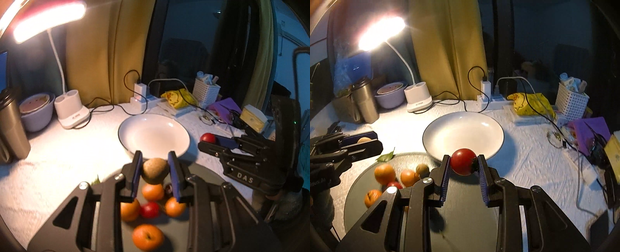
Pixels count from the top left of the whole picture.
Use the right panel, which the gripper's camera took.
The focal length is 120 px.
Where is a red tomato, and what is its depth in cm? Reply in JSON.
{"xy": [463, 164], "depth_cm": 10.7}
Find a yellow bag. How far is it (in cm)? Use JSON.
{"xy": [531, 103], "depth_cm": 28.7}
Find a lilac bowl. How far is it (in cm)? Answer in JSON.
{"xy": [390, 95], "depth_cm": 37.2}
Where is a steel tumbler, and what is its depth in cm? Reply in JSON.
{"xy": [365, 101], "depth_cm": 30.2}
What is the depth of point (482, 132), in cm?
29.1
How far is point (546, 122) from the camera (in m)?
0.304
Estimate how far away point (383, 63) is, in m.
0.417
